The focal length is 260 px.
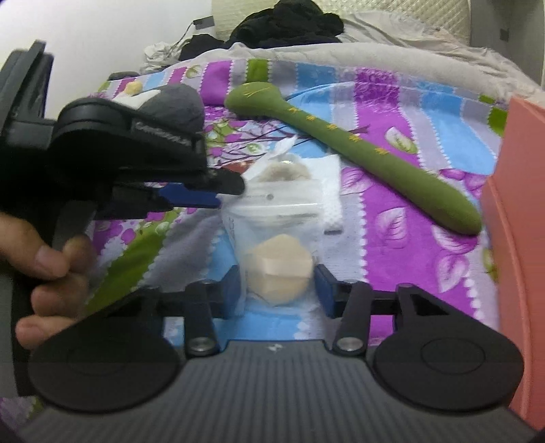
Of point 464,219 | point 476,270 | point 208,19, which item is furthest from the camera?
point 208,19

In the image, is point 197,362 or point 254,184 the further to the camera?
point 254,184

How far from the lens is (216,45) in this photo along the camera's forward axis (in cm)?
141.0

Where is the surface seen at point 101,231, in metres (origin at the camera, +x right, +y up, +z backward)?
(-0.200, -0.021, -0.239)

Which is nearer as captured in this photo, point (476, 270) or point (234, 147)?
point (476, 270)

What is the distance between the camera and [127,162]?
10.9 centimetres

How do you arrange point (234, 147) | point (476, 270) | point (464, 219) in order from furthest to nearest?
point (234, 147), point (464, 219), point (476, 270)

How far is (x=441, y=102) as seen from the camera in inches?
13.37

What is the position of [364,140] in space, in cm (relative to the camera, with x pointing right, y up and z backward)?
(9.7, 7.9, -25.8)

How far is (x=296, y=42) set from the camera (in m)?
0.669

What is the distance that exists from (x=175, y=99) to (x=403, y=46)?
0.738 m

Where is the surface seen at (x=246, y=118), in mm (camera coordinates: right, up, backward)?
(-49, 155, -393)

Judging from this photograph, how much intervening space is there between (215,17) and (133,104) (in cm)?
173.9

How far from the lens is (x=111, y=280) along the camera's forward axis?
0.188 m

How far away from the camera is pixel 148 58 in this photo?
1346 millimetres

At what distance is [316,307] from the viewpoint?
151mm

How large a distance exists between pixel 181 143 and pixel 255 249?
0.275 feet

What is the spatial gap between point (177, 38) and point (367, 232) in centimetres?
216.1

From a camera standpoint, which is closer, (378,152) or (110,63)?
(378,152)

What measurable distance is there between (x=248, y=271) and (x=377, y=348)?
113mm

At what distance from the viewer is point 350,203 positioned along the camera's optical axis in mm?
221

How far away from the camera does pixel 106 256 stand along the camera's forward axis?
0.698 ft

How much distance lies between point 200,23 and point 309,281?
2083 mm
